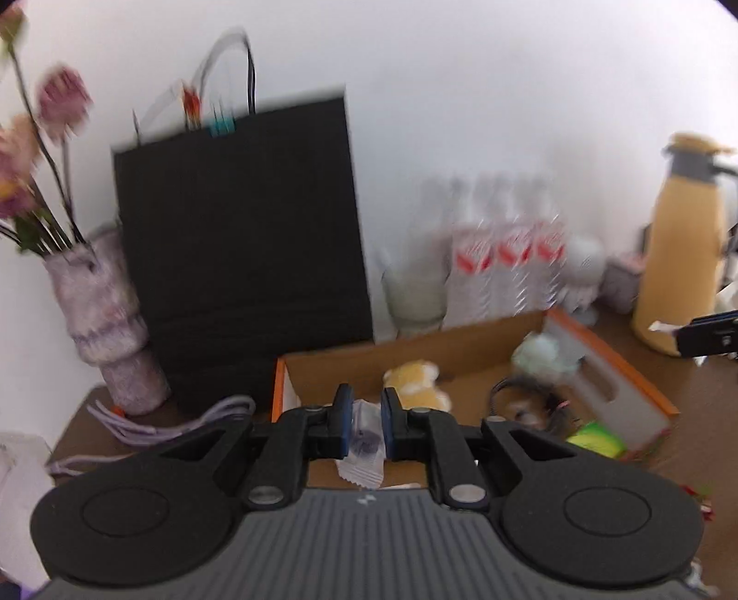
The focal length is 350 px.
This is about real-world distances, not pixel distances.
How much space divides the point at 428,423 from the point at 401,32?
0.444 m

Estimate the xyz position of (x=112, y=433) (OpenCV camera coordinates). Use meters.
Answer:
(-0.332, 0.161, 0.338)

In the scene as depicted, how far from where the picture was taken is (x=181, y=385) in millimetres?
358

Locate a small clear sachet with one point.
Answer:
[362,443]

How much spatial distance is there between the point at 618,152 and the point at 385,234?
443 millimetres

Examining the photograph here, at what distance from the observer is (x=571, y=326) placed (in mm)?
341

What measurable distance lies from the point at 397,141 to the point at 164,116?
0.919 ft

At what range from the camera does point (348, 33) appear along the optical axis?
0.320 m

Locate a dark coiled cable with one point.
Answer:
(531,406)

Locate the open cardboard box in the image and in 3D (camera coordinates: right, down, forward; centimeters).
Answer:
[618,365], at (24.5, 5.4, 26.8)

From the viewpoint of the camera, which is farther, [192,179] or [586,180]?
[586,180]

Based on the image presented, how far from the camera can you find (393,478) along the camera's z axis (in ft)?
0.913

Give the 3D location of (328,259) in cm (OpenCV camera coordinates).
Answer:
(-3.7, -4.7, 32.5)

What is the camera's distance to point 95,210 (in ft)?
1.138

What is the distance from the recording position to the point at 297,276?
33.0 centimetres

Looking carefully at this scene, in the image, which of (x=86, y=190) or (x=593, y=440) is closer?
(x=593, y=440)

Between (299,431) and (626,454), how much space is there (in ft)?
1.038

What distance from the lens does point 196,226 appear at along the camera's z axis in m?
0.299

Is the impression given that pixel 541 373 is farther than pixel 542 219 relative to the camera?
No

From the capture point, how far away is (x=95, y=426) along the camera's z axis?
34.9 centimetres
